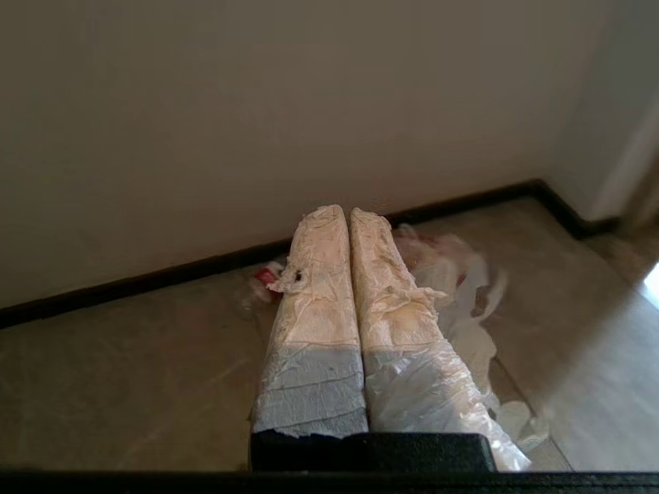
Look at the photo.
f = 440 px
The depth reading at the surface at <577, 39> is 0.884 m.
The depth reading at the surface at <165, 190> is 0.791 m.
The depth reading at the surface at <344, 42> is 0.718 m.
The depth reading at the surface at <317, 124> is 0.810 m.
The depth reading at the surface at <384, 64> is 0.773 m.
